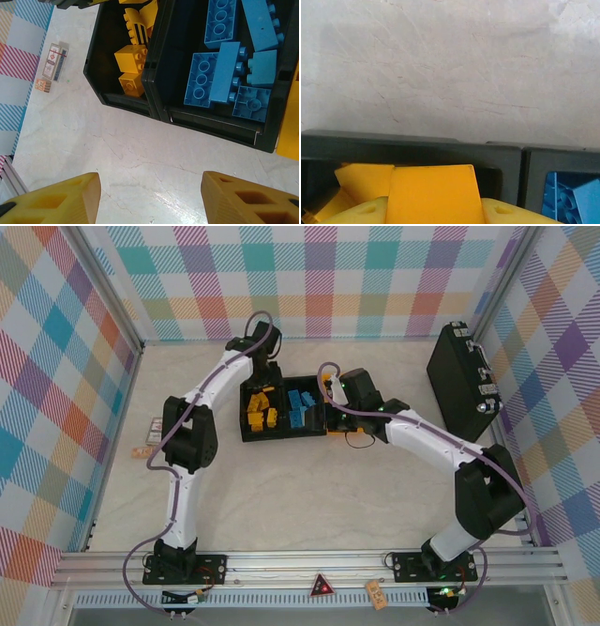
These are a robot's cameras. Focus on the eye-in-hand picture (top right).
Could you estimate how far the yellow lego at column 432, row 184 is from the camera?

That's 86 mm.

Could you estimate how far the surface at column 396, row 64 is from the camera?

That's 168 mm.

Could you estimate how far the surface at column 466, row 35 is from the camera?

That's 176 mm.

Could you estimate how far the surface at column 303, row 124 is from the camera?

That's 158 mm.

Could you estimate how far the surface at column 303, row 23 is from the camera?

That's 154 mm.

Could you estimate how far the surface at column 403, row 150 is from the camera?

That's 91 mm.

